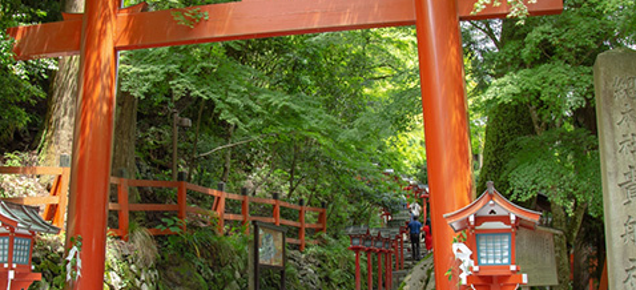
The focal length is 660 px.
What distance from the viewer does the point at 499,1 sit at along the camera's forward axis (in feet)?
21.4

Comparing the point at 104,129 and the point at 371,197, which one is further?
the point at 371,197

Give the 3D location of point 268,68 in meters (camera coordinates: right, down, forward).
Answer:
(-0.97, -1.47, 12.80)

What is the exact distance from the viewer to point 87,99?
720 centimetres

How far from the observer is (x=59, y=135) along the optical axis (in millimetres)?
10108

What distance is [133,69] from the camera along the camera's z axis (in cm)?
977

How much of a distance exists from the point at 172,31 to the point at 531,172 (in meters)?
4.28

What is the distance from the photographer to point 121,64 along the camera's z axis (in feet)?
33.7

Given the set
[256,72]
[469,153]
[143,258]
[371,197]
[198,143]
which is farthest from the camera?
[371,197]

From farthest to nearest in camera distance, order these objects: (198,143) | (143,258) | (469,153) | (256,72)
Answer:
(198,143) → (256,72) → (143,258) → (469,153)

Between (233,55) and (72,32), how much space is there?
550 cm

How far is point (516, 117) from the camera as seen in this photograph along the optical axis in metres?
10.1

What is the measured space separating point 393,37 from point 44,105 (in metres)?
7.33

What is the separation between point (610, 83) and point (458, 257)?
234 centimetres

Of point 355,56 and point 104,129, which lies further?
point 355,56

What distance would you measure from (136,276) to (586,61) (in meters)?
6.77

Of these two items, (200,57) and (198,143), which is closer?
(200,57)

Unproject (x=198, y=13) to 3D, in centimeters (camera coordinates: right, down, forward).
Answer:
(-128, -140, 707)

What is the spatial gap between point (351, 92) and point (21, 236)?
838 centimetres

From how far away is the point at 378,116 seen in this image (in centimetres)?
854

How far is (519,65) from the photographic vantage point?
887cm

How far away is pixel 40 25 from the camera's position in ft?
25.3

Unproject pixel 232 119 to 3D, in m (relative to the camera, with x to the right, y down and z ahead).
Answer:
(-1.30, -0.39, 9.97)
